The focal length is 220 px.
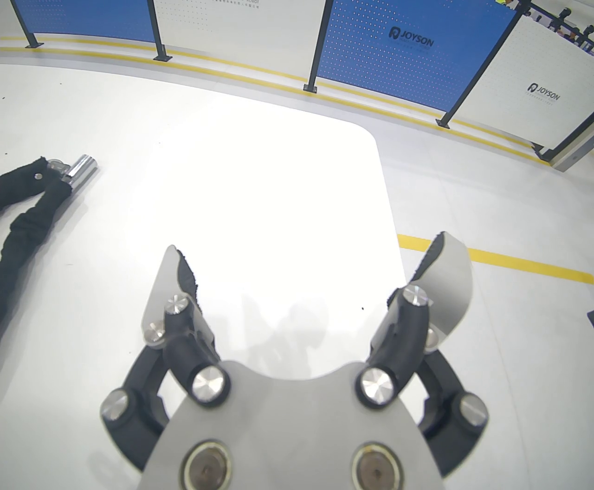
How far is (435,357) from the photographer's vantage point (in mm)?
81

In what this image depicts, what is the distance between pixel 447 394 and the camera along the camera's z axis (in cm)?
7.0

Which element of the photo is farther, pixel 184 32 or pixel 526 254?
pixel 184 32

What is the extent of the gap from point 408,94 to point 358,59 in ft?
1.912

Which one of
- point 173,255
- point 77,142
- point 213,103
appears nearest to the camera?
point 173,255

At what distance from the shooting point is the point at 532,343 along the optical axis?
105.0 cm

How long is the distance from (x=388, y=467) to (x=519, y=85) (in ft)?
9.679

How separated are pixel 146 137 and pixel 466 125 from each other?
9.761 feet

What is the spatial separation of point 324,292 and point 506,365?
134.3cm

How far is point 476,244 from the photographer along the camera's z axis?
1383 millimetres

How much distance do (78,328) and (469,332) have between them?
141.2 centimetres

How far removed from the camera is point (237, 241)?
0.790 feet

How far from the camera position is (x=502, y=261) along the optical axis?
1.343m

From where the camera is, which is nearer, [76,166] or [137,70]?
[76,166]

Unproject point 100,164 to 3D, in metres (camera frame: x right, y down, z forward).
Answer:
(-0.243, -0.088, 0.265)

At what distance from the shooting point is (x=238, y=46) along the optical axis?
1.974 m

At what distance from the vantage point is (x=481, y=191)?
5.612ft

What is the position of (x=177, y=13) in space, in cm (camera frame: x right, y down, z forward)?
(-102.9, -194.3, 178.7)

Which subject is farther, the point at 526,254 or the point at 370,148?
the point at 526,254

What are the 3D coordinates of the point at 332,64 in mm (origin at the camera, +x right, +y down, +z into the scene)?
(340, -1582, 2001)

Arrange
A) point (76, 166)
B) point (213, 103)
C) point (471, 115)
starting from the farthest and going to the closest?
point (471, 115), point (213, 103), point (76, 166)

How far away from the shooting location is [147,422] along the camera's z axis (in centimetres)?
6.3

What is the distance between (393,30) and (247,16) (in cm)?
121.8
